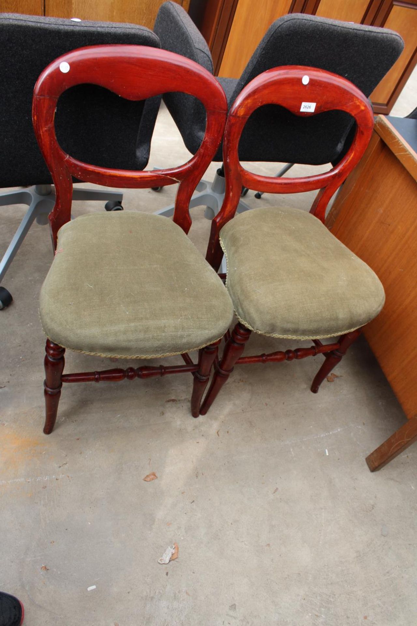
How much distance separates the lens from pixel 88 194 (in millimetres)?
1638

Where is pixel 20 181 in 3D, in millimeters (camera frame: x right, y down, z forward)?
(-529, -370, 1211)

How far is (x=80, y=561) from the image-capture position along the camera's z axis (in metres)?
0.93

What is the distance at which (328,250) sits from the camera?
112 centimetres

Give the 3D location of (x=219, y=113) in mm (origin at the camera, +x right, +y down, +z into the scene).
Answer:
(26, -465, 1003)

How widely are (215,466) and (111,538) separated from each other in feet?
1.02

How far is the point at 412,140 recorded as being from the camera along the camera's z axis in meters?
1.22

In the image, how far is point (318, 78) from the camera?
1.04 metres

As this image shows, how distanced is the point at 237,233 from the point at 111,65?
47 cm

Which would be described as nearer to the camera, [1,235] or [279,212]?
[279,212]

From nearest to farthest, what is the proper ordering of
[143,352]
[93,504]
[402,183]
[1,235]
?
[143,352] → [93,504] → [402,183] → [1,235]

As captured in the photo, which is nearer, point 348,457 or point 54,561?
point 54,561

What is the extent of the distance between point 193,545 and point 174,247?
2.28ft

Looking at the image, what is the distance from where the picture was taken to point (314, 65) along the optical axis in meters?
1.21

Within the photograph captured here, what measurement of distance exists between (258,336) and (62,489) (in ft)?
2.63

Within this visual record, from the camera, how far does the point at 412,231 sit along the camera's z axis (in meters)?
1.17

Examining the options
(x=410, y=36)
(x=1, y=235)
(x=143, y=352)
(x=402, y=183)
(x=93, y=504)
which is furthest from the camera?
(x=410, y=36)

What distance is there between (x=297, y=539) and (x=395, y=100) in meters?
3.37

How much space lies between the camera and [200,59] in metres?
1.20

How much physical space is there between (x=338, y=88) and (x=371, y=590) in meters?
1.20

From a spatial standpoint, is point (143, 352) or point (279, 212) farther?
point (279, 212)

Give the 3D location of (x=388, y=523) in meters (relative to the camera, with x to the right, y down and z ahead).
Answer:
(0.47, 0.55, 1.13)

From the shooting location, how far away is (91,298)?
843 mm
